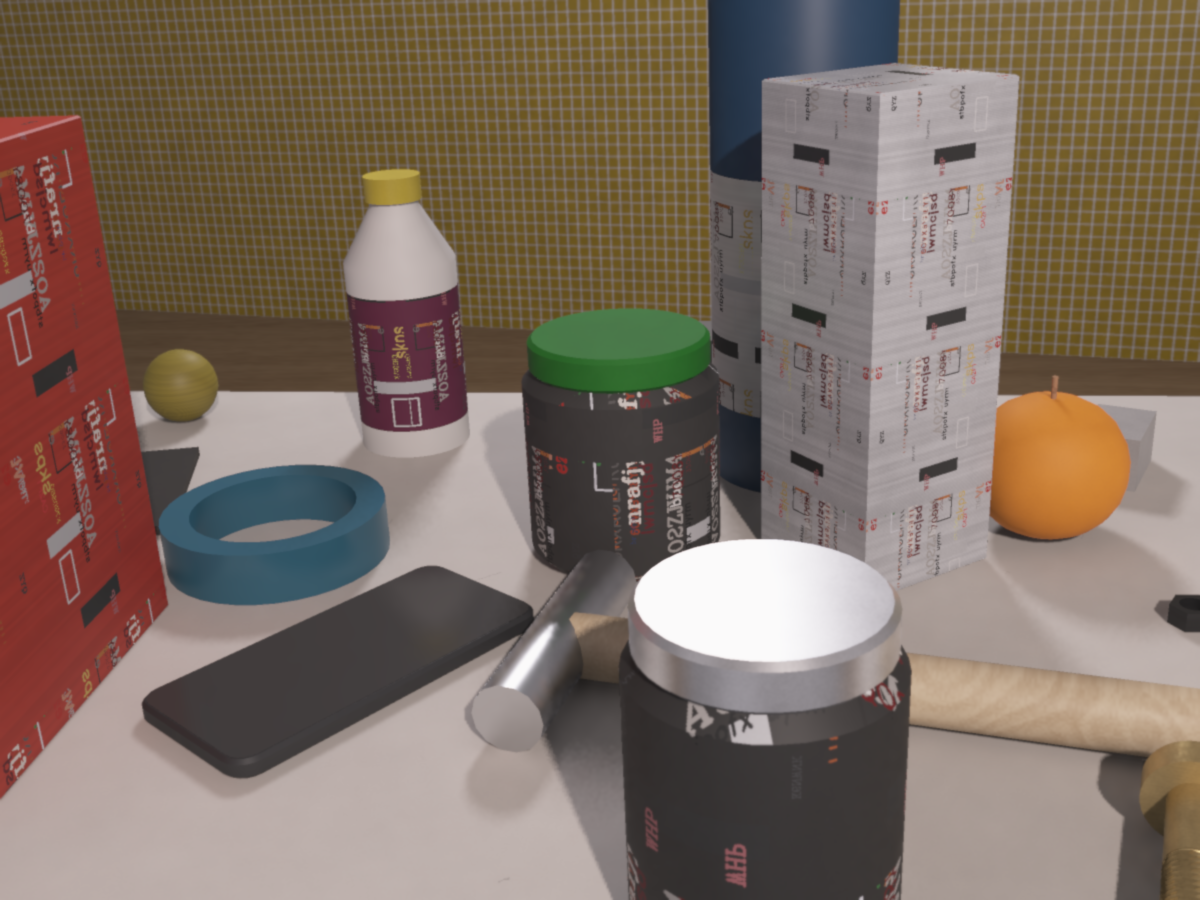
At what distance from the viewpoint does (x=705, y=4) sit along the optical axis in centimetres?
346.5

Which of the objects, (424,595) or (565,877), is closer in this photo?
(565,877)

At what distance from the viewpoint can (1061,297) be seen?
3.469 metres

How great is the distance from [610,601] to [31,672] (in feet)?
0.703

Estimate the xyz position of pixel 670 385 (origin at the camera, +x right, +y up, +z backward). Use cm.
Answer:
(2.9, 2.7, -56.7)

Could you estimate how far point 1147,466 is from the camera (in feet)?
2.262

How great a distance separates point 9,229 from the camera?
469mm

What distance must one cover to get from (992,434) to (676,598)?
27.3 centimetres

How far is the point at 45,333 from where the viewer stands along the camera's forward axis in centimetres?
49.3

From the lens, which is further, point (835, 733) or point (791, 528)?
point (791, 528)

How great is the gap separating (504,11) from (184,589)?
10.706 feet

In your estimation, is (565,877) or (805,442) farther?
(805,442)

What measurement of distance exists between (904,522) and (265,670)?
0.264 metres

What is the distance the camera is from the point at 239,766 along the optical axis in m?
0.468

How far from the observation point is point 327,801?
0.458 metres

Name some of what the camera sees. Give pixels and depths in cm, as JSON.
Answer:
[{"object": "box", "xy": [884, 310], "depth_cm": 52.6}]

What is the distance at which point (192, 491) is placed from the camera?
2.138 feet

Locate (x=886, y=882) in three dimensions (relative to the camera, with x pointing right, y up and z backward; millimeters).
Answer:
(75, -113, -358)
